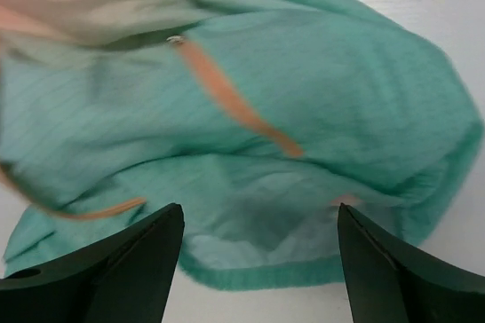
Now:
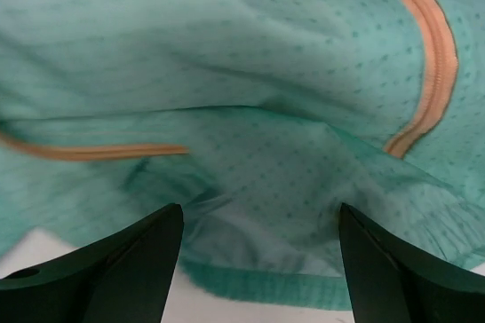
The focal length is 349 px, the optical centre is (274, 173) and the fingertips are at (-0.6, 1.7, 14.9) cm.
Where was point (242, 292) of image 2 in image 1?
[242, 285]
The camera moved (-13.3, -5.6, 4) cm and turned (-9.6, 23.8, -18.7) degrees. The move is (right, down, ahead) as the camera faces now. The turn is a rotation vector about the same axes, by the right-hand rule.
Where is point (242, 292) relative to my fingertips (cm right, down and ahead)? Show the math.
In image 1: (242, 285)
Lens distortion: small
Without the rotation = (242, 285) rotated by (9.6, -23.8, 18.7) degrees = (56, 192)
Disparity in x = 56 - 242 = -186 px
Pixels from centre = 56 - 274 = -218 px
Depth = (focal length * move right - pixels from centre * move ahead) / disparity = (349 * (-13.3) - (-218) * 4) / (-186) = (-4641.7 - (-872)) / (-186) = -3769.7 / (-186) = 20.3 cm
Right of the camera = (x - centre x) * depth / focal length = (242 - 274) * 20.3 / 349 = -1.9 cm
Down from the camera = (y - centre y) * depth / focal length = (292 - 173) * 20.3 / 349 = 6.9 cm
From the fingertips = (right, down, depth) - fingertips = (-1.9, 6.9, 20.3) - (-0.6, 1.7, 14.9) = (-1.3, 5.2, 5.4) cm
Between the fingers? no
